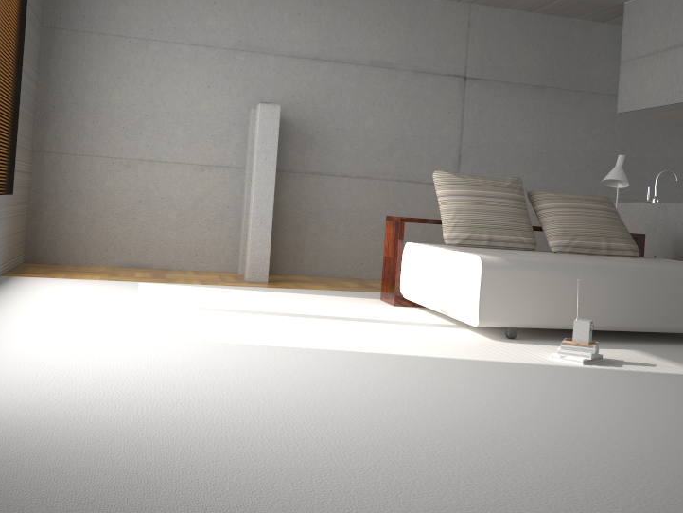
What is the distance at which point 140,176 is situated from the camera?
8.51m

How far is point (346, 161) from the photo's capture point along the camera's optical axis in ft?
29.5

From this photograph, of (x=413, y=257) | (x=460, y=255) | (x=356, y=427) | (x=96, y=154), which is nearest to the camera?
(x=356, y=427)

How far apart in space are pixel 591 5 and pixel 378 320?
5.01m

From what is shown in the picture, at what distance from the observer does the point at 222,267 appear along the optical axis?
8.77 m

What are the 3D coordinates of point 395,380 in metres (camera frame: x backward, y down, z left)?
(-3.80, 0.56, -0.25)

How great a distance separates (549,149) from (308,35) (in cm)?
305

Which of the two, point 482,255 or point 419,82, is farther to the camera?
point 419,82

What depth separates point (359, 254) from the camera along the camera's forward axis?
29.9 feet

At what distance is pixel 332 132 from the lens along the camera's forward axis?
893 cm

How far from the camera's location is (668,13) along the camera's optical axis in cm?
787

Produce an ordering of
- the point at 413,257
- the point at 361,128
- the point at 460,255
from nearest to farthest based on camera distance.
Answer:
1. the point at 460,255
2. the point at 413,257
3. the point at 361,128

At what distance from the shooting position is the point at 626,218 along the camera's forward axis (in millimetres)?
8452

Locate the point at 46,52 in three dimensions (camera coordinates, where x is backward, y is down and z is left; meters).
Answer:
(-8.23, -2.00, 2.89)

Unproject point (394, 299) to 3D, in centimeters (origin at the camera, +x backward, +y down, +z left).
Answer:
(-672, 34, -42)

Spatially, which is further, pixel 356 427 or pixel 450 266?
pixel 450 266

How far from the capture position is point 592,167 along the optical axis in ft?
31.7

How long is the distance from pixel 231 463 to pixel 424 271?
3.78m

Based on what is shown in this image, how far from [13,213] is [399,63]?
4.22m

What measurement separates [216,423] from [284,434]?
254mm

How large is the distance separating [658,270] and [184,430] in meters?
3.76

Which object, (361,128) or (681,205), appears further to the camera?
(361,128)

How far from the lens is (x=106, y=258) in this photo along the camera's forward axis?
27.9 ft
